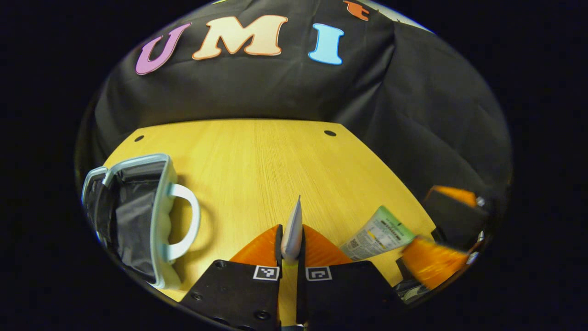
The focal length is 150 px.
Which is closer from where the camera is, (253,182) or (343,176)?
(253,182)

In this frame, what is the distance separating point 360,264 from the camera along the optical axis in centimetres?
6.2

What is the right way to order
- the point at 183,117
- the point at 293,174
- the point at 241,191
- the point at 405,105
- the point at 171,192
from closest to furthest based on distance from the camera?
the point at 171,192 < the point at 241,191 < the point at 293,174 < the point at 183,117 < the point at 405,105

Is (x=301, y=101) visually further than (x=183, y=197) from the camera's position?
Yes

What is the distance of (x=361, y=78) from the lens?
23.00 inches

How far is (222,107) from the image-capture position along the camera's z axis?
52.1cm

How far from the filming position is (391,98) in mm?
655

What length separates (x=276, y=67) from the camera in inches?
17.90

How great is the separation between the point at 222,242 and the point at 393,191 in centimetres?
45.1

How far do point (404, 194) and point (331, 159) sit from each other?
27.3 centimetres

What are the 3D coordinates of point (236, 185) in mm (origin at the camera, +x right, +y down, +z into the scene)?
(-119, 42, 290)

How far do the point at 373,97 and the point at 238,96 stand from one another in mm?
756

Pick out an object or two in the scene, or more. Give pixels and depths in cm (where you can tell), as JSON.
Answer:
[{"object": "small white tube", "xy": [292, 228], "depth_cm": 10.6}, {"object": "open suitcase", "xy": [132, 215]}]

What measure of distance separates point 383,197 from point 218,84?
2.359 feet

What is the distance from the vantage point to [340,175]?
14.77 inches

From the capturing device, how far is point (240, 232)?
0.680ft

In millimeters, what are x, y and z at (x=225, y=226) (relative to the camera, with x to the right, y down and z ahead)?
(-113, 112, 209)

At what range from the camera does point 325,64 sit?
0.485 meters
